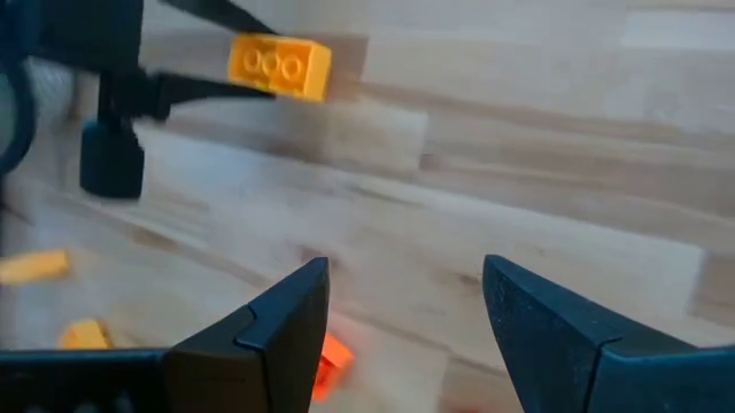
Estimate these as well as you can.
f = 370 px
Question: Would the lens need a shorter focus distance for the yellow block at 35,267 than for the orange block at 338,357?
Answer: no

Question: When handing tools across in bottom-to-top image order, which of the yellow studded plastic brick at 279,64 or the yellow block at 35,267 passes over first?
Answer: the yellow block

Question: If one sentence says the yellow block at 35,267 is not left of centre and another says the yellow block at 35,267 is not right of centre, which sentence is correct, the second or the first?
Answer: the second

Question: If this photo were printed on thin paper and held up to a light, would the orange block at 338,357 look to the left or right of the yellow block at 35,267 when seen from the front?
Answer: right

